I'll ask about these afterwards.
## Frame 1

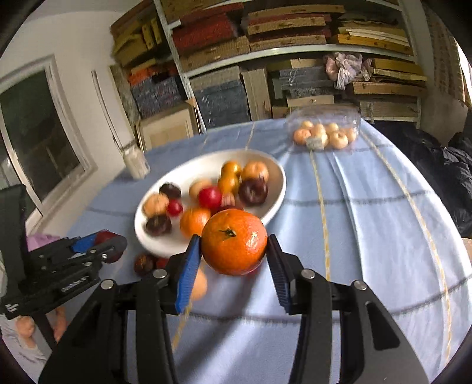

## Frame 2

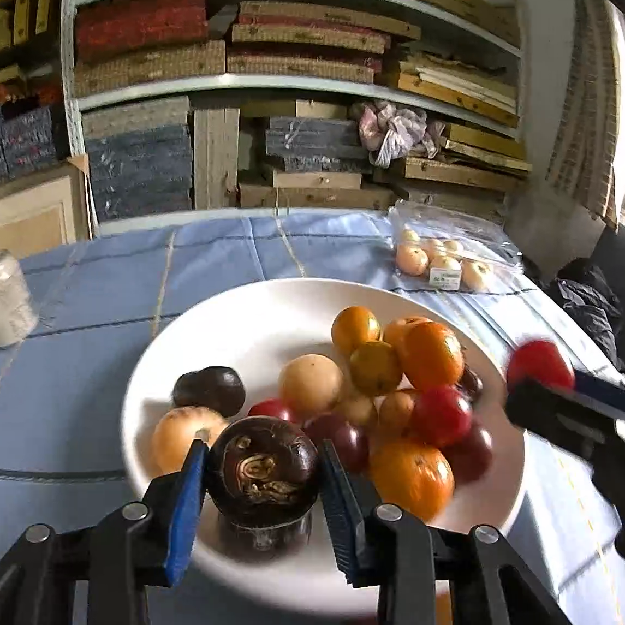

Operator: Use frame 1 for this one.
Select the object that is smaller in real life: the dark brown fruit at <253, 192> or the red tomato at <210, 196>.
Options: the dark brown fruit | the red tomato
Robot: the red tomato
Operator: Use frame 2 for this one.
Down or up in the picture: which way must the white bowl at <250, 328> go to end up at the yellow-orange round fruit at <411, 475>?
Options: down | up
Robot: down
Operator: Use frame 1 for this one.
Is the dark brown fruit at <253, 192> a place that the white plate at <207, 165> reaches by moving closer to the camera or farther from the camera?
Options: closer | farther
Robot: closer
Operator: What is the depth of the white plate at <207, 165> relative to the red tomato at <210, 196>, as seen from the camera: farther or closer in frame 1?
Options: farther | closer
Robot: farther
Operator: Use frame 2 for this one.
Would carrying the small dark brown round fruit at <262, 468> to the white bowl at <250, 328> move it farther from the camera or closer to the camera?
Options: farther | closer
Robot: farther
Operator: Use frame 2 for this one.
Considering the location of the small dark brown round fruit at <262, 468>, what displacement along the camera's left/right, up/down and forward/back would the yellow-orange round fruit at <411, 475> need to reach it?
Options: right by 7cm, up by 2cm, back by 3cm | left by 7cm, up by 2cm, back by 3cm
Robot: left by 7cm, up by 2cm, back by 3cm
